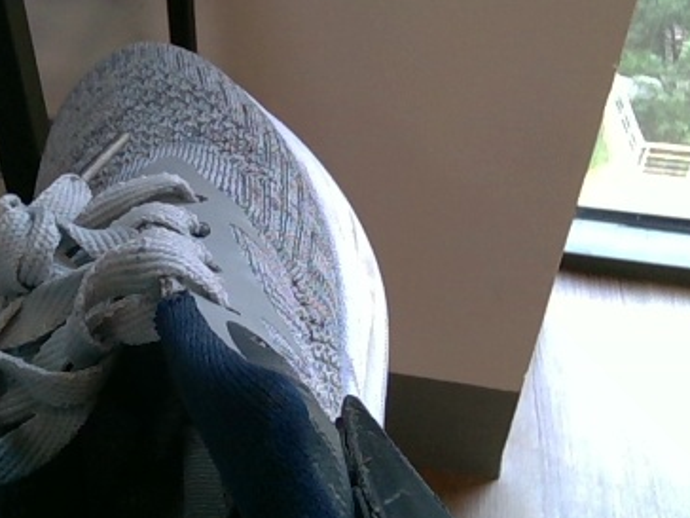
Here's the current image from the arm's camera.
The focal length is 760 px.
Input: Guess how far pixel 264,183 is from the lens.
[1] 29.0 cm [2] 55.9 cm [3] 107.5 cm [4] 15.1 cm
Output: [4]
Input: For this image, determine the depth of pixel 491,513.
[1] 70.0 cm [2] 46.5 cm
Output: [1]
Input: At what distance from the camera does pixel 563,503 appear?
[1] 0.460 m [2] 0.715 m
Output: [2]
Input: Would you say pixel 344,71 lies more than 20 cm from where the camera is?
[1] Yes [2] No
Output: [1]
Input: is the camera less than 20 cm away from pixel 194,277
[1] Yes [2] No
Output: [1]
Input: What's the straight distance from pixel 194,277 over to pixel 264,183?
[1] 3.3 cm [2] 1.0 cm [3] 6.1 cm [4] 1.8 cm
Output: [3]
